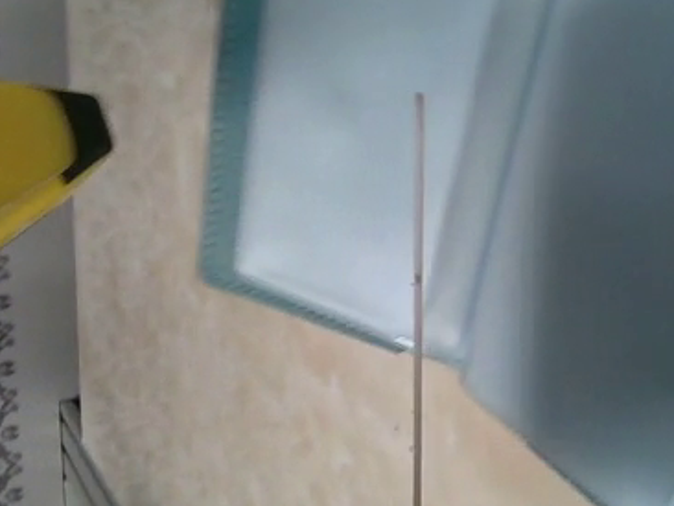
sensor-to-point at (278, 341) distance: 263 mm
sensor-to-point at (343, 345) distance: 223 mm
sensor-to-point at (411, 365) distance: 191 mm
